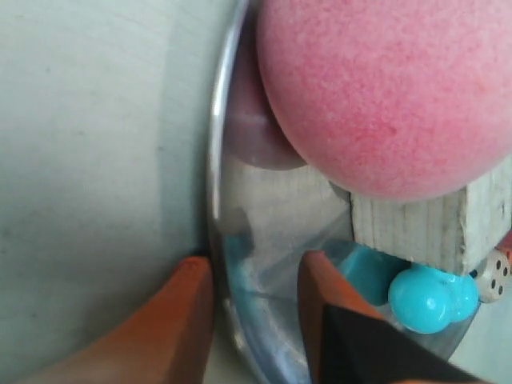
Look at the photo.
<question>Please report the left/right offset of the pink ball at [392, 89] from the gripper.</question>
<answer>It comes to 0.030 metres to the right.</answer>
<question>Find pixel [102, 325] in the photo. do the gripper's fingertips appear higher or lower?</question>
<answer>In the photo, the gripper's fingertips appear higher than pixel [102, 325].</answer>
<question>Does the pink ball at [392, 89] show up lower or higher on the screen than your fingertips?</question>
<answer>The pink ball at [392, 89] is higher in the camera image.</answer>
